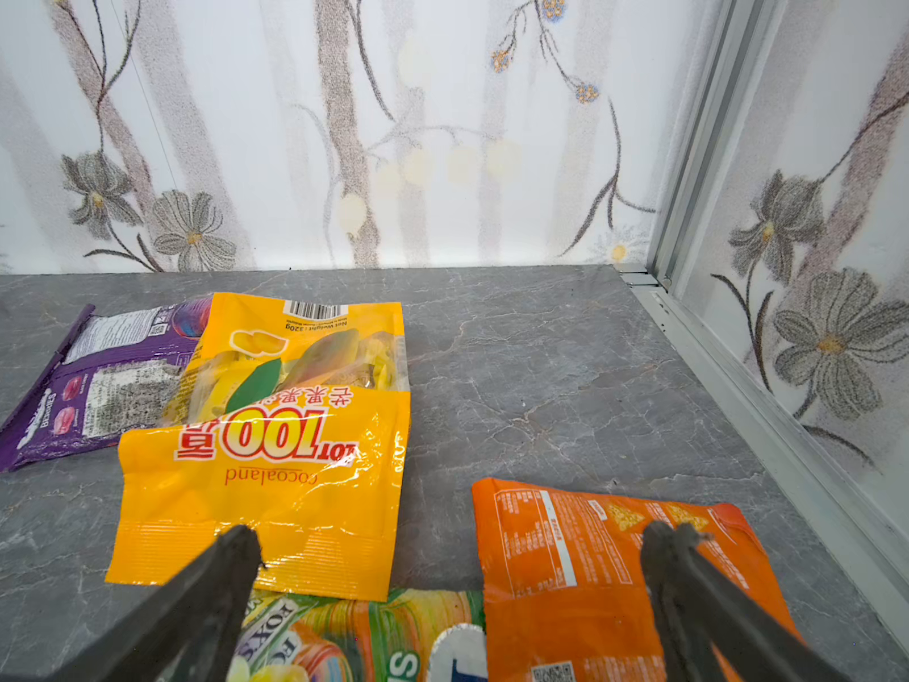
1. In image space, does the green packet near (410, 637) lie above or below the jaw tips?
Below.
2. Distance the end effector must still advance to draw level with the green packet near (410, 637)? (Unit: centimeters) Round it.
3 cm.
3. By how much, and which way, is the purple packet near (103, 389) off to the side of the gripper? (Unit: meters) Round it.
Left by 0.24 m.
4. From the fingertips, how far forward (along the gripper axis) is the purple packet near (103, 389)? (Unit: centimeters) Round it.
16 cm.
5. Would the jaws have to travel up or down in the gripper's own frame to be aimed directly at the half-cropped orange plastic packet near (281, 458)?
Down.
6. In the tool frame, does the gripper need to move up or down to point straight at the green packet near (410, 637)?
Down.
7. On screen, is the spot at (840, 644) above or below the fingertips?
Below.
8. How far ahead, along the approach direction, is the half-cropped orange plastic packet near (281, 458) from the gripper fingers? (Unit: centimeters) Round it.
8 cm.
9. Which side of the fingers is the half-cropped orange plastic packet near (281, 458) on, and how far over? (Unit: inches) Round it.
Left by 3 in.
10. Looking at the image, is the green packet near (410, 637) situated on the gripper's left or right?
Left.
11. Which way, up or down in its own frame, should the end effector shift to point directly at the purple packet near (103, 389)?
Down.
